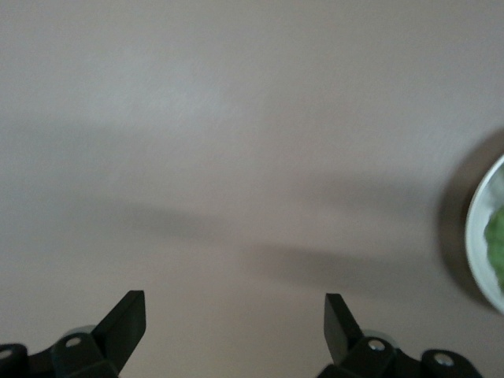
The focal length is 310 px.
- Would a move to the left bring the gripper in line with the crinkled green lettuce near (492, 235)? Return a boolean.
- false
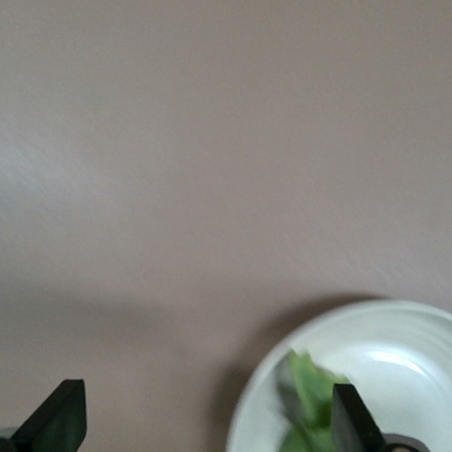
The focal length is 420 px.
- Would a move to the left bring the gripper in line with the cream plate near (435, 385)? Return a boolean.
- false
